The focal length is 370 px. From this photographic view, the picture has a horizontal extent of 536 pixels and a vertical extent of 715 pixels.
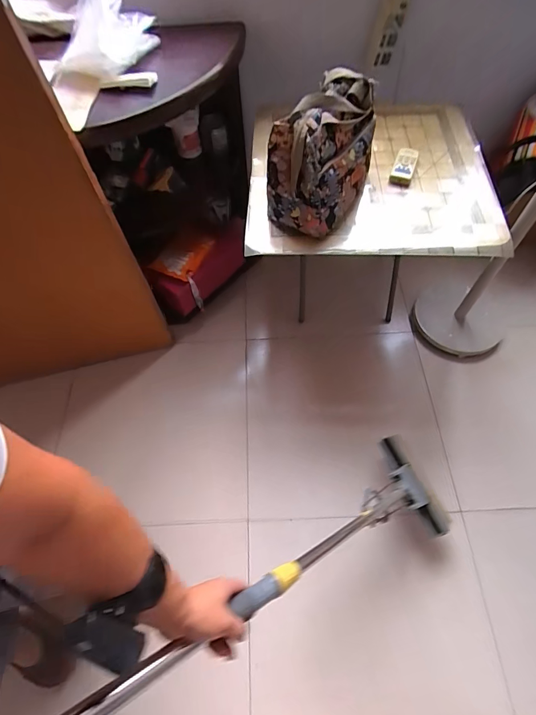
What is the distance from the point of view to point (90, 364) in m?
1.279

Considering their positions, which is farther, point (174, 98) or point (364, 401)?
point (364, 401)

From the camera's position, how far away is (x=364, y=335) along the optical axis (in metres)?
1.323

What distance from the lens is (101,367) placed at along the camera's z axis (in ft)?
4.280

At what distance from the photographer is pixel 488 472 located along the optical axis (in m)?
1.119

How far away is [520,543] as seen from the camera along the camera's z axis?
1.016m

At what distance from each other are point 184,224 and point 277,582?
104.1 centimetres

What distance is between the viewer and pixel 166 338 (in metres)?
1.210

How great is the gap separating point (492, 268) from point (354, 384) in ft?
1.984

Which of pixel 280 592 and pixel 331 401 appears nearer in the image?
pixel 280 592

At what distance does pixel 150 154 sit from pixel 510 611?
160.1 cm

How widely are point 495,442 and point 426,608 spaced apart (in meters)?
0.525

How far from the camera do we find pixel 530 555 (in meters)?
1.001

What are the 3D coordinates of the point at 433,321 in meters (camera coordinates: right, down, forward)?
(0.590, -0.127, 1.320)

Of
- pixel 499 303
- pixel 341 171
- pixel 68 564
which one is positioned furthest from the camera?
pixel 499 303

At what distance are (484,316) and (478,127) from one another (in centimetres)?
61.5

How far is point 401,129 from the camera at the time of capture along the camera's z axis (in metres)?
1.040

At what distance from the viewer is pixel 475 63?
1.011 metres

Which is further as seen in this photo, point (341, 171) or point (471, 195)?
point (471, 195)

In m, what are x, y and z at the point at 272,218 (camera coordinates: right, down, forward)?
(0.011, -0.330, 0.878)

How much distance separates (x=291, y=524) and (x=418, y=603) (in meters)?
0.380

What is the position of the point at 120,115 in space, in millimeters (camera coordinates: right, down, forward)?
(-302, -494, 756)

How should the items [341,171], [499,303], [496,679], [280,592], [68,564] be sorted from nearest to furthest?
[68,564] → [280,592] → [341,171] → [496,679] → [499,303]
